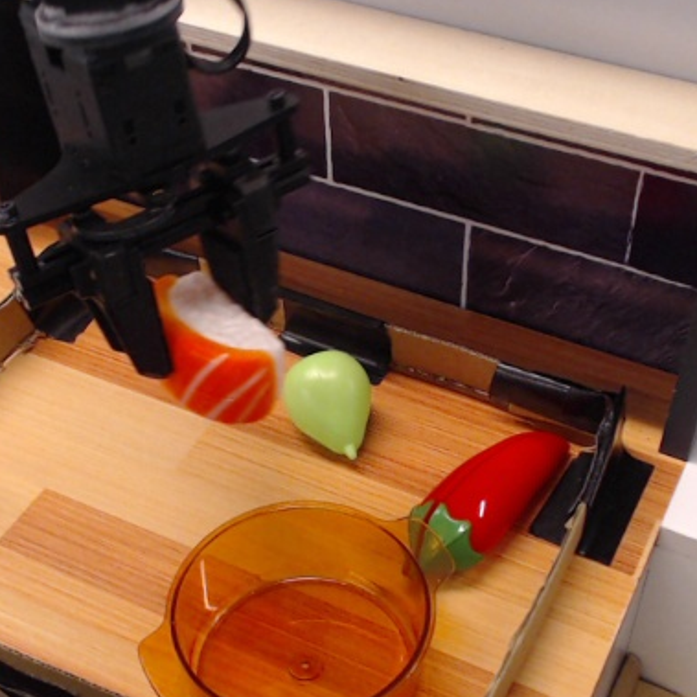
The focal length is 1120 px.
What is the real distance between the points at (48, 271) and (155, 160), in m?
0.044
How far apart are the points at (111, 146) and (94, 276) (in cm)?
3.8
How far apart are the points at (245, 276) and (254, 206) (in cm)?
2.5
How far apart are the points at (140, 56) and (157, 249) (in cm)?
6.0
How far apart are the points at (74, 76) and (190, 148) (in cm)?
3.7
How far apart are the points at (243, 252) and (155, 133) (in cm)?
5.0
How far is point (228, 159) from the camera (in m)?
0.348
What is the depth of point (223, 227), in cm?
35.4
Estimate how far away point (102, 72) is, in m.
0.298
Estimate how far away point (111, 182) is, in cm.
32.0
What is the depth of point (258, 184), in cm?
34.2
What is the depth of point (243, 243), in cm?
34.7
